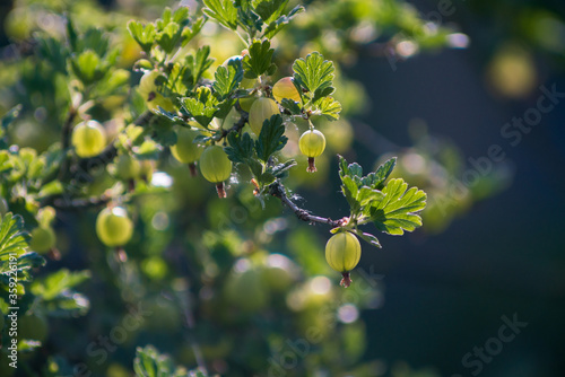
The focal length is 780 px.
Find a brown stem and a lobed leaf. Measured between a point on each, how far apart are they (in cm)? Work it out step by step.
Brown stem: pixel (300, 211), depth ≈ 30.2 cm
Lobed leaf: pixel (398, 208), depth ≈ 31.6 cm
Gap across the image ≈ 4.0 cm
Depth gap = 31.6 - 30.2 = 1.4 cm
Straight-line distance = sqrt(gap across the image^2 + depth gap^2) = sqrt(4.0^2 + 1.4^2) = 4.2 cm
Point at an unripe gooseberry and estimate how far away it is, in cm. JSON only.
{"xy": [342, 254], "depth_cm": 30.8}
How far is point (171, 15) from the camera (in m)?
0.35
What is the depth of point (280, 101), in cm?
31.5
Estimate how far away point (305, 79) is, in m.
0.31
